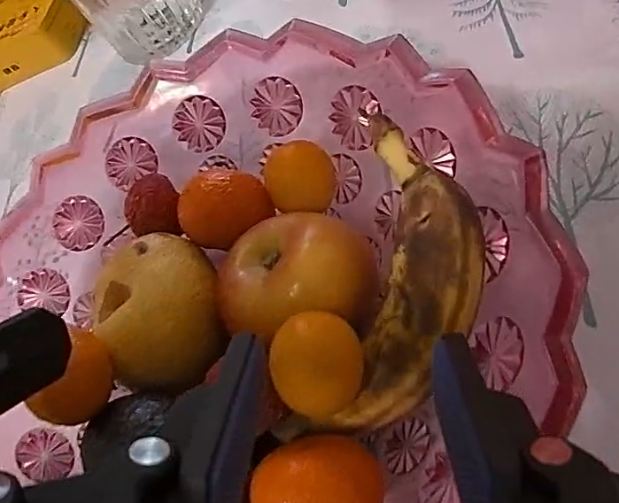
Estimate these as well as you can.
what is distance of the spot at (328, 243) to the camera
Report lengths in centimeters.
19.8 cm
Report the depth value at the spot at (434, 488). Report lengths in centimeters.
16.7 cm
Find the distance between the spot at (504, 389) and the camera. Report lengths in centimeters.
16.4 cm
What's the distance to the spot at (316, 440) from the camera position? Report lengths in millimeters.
175 mm
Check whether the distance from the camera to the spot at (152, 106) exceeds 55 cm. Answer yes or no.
No
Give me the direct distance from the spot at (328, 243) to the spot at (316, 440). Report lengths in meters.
0.071 m
